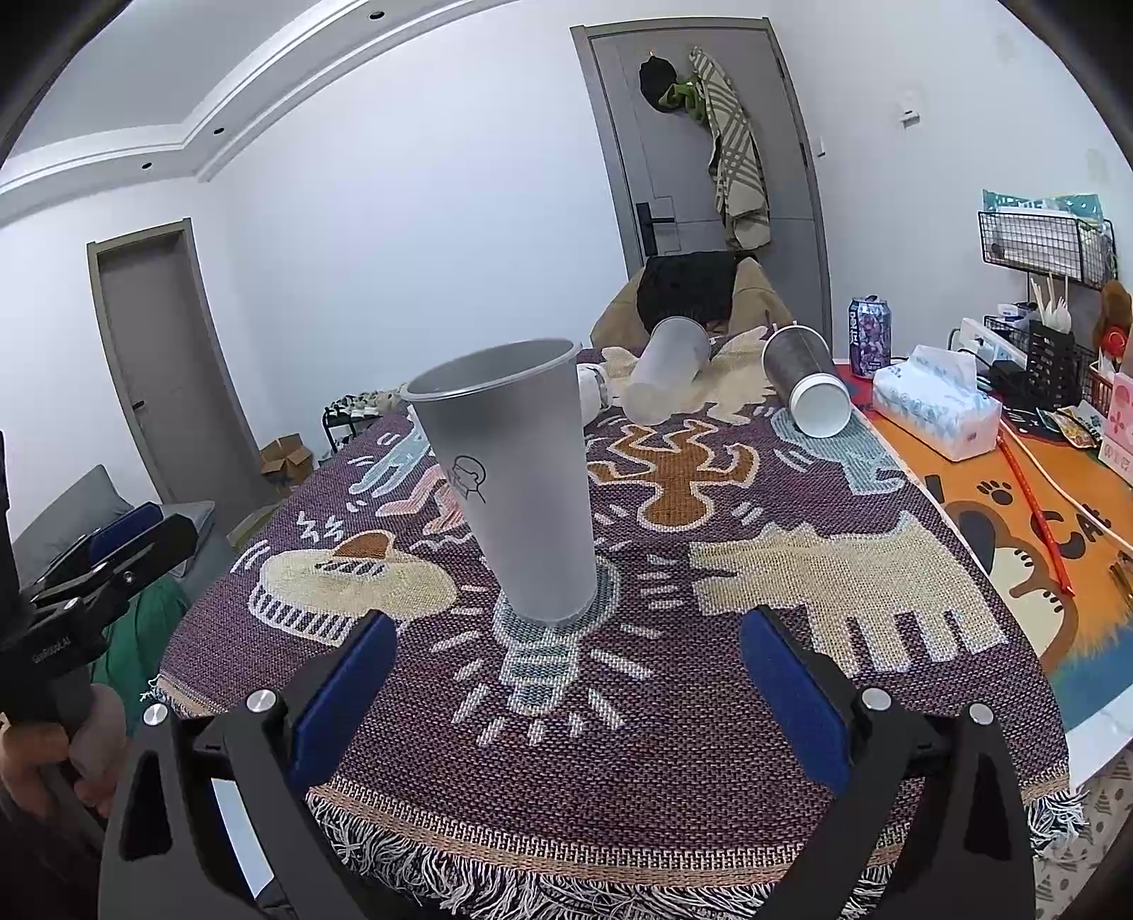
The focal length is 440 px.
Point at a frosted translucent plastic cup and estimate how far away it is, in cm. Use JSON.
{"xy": [501, 413], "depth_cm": 17.2}
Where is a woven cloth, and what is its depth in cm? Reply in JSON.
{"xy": [603, 765], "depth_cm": 16.6}
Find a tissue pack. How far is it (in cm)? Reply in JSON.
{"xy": [930, 394], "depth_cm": 31.2}
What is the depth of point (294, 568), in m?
0.344
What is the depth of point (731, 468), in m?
0.362
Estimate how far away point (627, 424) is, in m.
0.486
